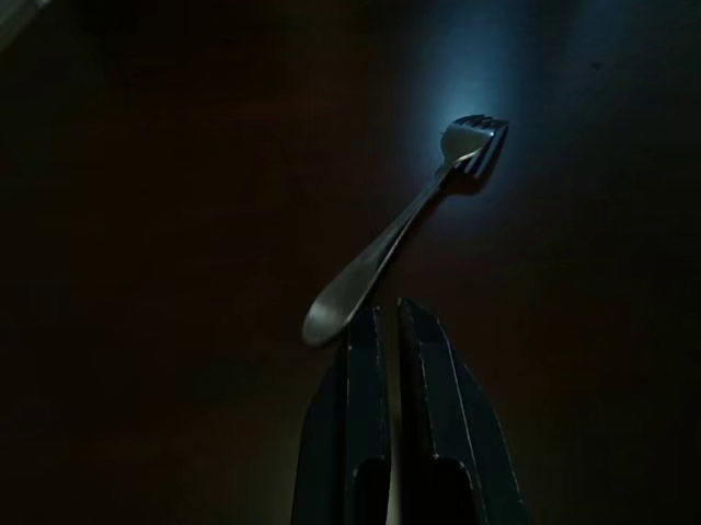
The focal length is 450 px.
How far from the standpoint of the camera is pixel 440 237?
182 millimetres

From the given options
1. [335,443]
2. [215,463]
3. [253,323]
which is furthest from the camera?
[253,323]

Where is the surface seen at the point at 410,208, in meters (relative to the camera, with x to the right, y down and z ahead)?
(0.024, -0.025, 0.188)

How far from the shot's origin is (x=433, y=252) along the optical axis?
0.582ft

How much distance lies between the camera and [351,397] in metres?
0.07

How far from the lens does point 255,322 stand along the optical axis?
0.16 m

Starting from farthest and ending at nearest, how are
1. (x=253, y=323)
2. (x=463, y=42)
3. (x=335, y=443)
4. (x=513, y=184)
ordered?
(x=463, y=42) > (x=513, y=184) > (x=253, y=323) > (x=335, y=443)

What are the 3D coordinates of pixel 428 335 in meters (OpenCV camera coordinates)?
(0.015, 0.013, 0.087)

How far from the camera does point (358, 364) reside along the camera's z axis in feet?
0.27

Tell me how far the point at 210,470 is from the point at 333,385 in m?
0.07

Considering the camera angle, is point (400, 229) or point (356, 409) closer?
point (356, 409)

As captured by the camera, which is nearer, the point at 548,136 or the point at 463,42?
the point at 548,136

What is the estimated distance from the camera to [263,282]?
0.17 meters

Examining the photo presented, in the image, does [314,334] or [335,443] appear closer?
[335,443]

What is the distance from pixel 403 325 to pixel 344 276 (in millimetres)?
70

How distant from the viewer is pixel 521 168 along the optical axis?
0.690 feet

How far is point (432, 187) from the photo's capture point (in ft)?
0.65

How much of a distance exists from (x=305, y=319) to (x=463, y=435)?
0.10 meters

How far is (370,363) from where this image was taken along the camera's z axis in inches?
3.21

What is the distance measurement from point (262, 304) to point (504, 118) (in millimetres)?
164

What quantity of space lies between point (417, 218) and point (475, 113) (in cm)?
9.1

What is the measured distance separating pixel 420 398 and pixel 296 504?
0.083 ft

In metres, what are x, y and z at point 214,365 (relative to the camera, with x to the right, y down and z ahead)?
(-0.047, 0.033, 0.149)
